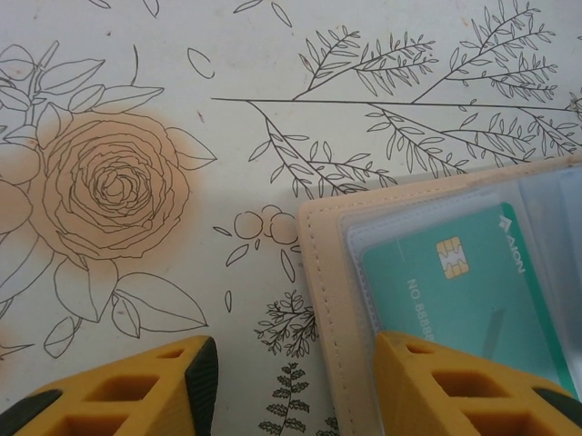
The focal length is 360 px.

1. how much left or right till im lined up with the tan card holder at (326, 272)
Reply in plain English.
Just about 0.9 cm to the right.
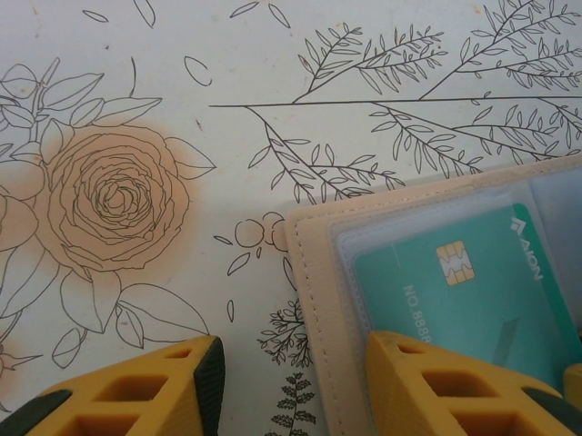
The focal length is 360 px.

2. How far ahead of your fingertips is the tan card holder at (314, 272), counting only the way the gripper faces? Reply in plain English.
Around 1.6 cm forward.
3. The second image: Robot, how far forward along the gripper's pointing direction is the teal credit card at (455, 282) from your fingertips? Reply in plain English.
Approximately 1.4 cm.
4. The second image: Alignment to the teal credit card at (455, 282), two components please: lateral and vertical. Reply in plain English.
Move 4.5 cm to the right and 1.2 cm up.
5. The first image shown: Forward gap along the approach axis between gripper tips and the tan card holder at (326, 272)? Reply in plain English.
Roughly 1.7 cm ahead of the tips.
